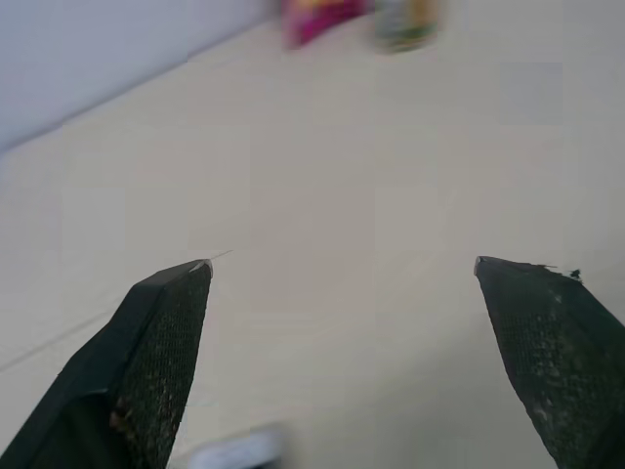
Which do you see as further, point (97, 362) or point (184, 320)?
point (184, 320)

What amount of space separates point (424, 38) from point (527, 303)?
0.389 m

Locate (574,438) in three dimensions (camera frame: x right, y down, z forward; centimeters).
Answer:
(4.5, 3.5, 6.5)

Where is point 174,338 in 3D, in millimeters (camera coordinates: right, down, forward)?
(-27, 20, 75)

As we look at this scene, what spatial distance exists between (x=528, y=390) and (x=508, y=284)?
22 millimetres

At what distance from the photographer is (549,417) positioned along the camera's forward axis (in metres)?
0.072

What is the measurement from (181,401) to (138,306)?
0.93 inches

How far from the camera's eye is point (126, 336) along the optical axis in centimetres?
6.3

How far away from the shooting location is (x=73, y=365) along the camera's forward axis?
0.199 feet

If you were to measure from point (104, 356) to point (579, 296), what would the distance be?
8.3 centimetres

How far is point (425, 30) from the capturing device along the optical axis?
39.1cm

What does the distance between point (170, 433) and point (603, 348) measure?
0.253 feet

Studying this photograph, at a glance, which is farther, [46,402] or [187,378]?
[187,378]

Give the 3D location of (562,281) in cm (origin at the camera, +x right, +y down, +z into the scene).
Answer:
(4.8, 0.9, 7.4)

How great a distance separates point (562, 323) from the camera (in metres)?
0.068

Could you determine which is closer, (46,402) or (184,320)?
(46,402)

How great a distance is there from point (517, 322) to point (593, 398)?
0.074ft

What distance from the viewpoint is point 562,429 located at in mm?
68

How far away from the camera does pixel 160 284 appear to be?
2.98 inches

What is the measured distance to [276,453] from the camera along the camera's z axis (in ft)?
0.578

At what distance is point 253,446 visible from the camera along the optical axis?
0.181 m
